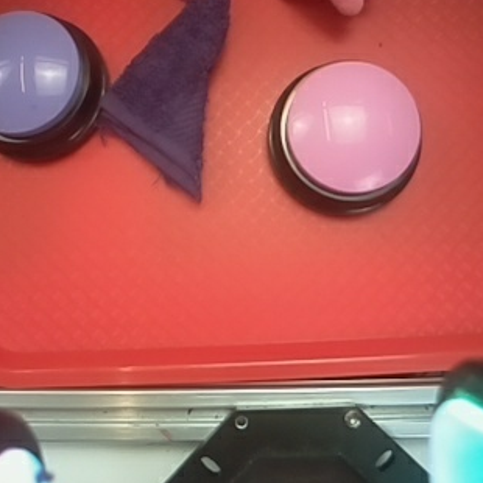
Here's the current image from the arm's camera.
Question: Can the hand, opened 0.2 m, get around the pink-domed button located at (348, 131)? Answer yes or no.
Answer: Yes.

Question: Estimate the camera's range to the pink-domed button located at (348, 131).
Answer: 27.3 cm.

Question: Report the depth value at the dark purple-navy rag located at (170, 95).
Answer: 29.1 cm.

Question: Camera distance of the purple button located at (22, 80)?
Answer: 27.9 cm.

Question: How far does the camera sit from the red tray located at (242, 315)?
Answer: 29.8 cm.

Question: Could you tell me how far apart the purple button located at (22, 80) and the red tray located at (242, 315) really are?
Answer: 18.0 cm.

